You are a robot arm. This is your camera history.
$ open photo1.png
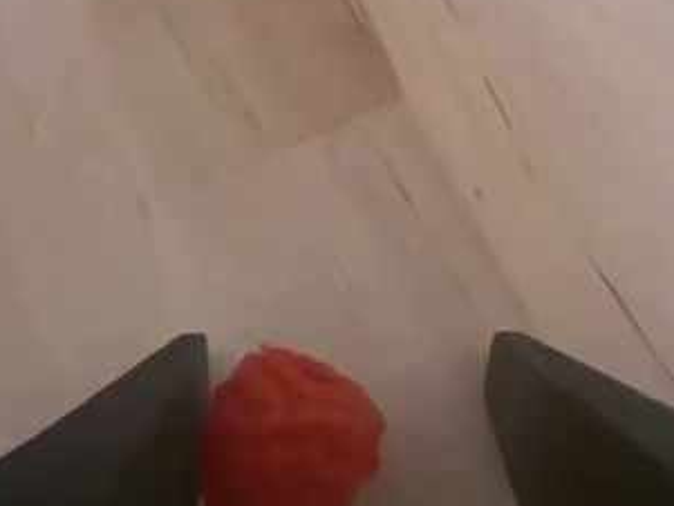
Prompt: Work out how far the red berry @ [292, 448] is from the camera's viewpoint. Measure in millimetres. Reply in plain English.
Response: From the lens, the red berry @ [292, 448] is about 90 millimeters away.

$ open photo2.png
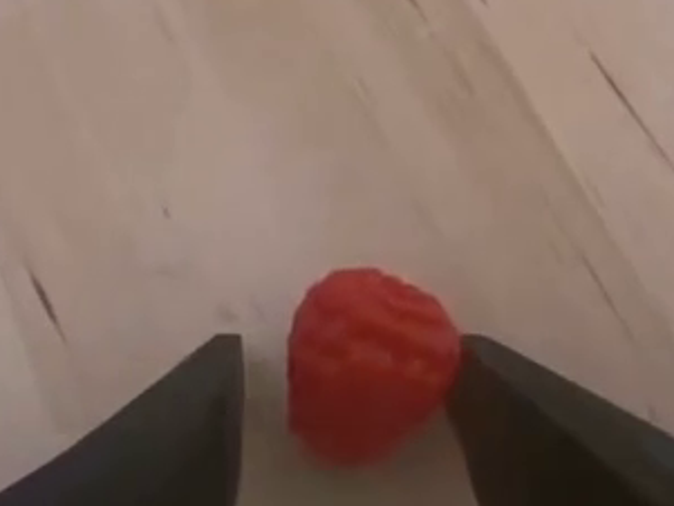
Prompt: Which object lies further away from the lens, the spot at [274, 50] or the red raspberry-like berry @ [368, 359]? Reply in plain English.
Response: Of the spot at [274, 50] and the red raspberry-like berry @ [368, 359], the one with the larger depth is the spot at [274, 50].

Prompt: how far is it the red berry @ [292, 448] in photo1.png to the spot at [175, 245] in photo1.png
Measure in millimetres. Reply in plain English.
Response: distance from the red berry @ [292, 448] in photo1.png to the spot at [175, 245] in photo1.png is roughly 38 millimeters

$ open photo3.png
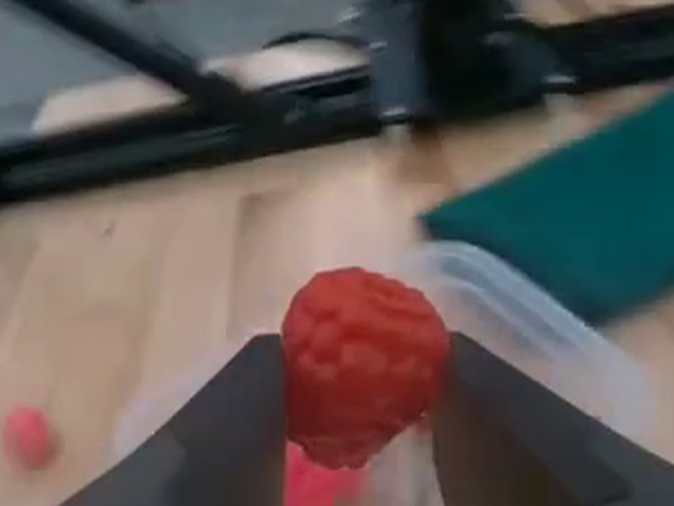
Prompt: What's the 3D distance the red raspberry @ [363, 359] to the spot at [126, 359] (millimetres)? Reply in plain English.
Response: The direct distance between the red raspberry @ [363, 359] and the spot at [126, 359] works out to 314 millimeters.

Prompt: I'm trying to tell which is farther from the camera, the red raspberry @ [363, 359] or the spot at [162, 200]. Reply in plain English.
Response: Looking at the red raspberry @ [363, 359] and the spot at [162, 200], the one further back is the spot at [162, 200].

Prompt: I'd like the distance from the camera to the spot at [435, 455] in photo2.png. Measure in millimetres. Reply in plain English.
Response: The distance between the camera and the spot at [435, 455] in photo2.png comes out to 113 millimeters.

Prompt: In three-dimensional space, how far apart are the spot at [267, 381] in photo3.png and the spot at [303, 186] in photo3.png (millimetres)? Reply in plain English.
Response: The actual distance between the spot at [267, 381] in photo3.png and the spot at [303, 186] in photo3.png is close to 394 millimeters.

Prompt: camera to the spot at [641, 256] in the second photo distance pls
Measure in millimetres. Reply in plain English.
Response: The distance between the camera and the spot at [641, 256] in the second photo comes out to 121 millimeters.

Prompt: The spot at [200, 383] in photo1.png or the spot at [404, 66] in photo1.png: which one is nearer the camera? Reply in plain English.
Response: Between the spot at [404, 66] in photo1.png and the spot at [200, 383] in photo1.png, the nearer to the camera turns out to be the spot at [200, 383] in photo1.png.

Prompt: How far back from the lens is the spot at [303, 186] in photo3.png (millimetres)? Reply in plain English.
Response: The camera is separated from the spot at [303, 186] in photo3.png by 477 millimeters.

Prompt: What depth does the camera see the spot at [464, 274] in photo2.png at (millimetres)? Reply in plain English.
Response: Judging by eye, the spot at [464, 274] in photo2.png is 120 millimeters from the camera.

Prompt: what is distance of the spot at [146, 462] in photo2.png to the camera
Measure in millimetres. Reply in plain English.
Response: The distance between the lens and the spot at [146, 462] in photo2.png is 66 millimeters.

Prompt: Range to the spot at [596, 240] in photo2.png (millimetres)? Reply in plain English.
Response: The spot at [596, 240] in photo2.png lies at roughly 122 millimeters from the camera.

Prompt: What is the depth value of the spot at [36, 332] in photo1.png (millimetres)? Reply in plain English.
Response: From where the picture was taken, the spot at [36, 332] in photo1.png is about 106 millimeters away.

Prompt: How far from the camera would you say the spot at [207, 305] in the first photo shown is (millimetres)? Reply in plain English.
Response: Relative to the camera, the spot at [207, 305] in the first photo shown sits at a depth of 108 millimeters.

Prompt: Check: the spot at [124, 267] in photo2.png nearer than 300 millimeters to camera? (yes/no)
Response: Yes

